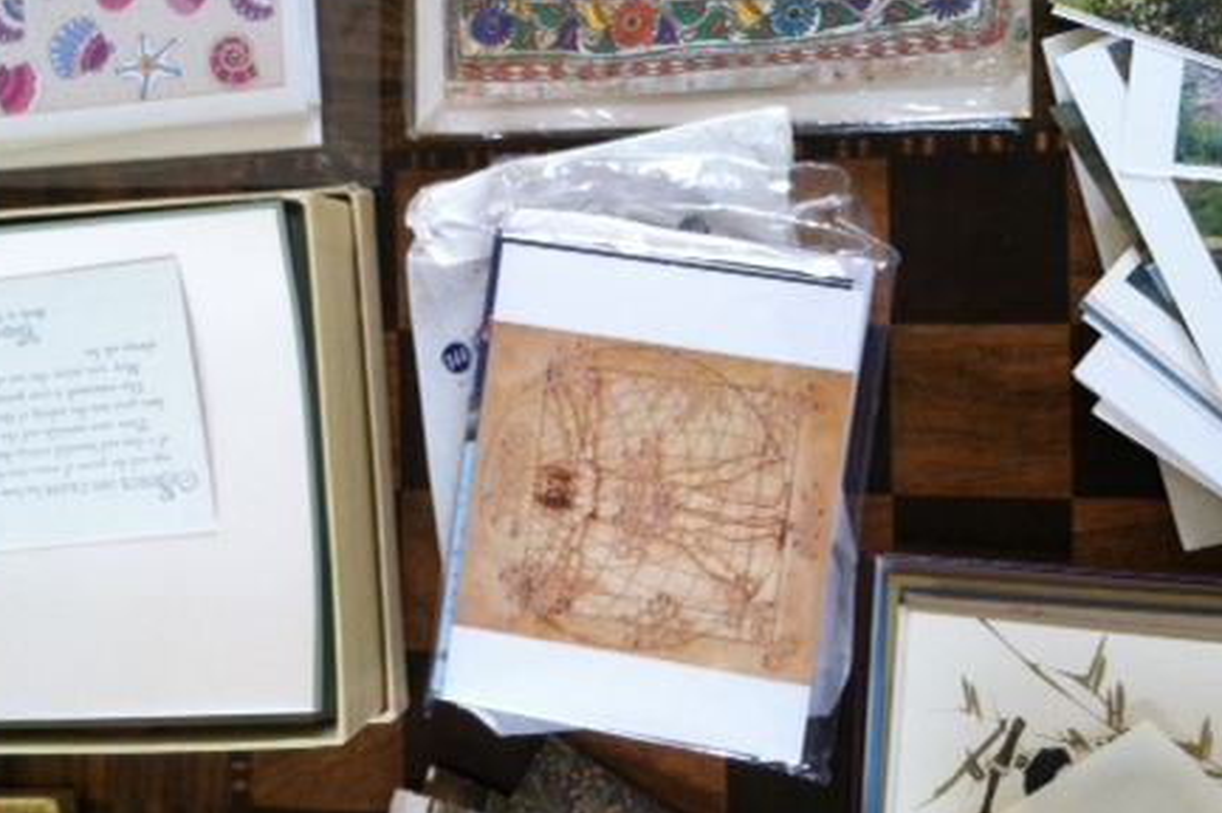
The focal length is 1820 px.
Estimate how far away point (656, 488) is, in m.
0.54
